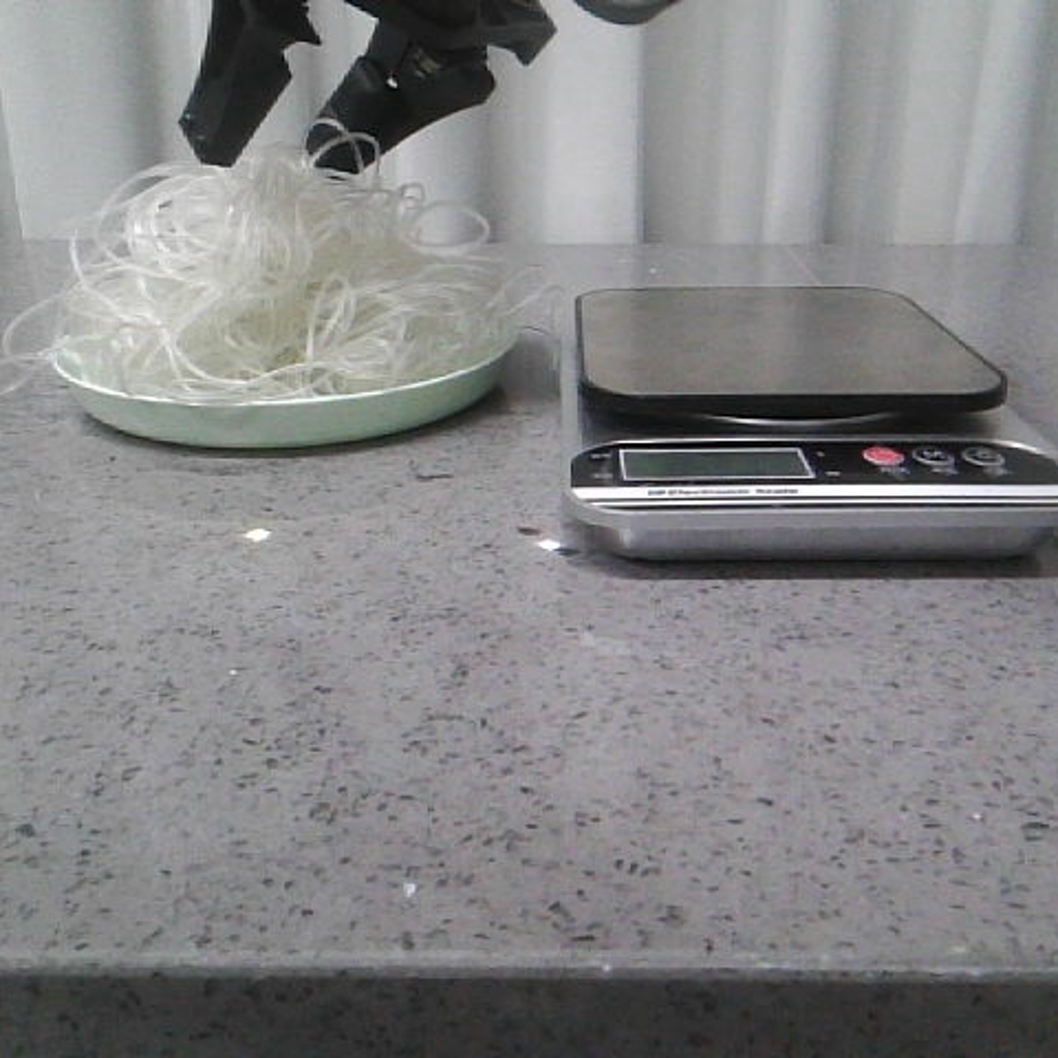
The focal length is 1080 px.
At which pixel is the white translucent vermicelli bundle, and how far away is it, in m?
(261, 274), 0.773 m
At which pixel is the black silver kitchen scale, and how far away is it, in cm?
(845, 424), 34.2 cm
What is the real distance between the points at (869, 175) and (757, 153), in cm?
8.7
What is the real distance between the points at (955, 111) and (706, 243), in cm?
19.9
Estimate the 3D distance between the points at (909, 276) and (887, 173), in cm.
7.9
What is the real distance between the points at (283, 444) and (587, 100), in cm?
45.6
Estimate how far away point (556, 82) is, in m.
0.748
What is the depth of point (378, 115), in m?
0.409
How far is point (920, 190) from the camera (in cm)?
80.8
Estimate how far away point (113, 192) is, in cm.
76.6
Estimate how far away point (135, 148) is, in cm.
77.0
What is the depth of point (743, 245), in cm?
81.7
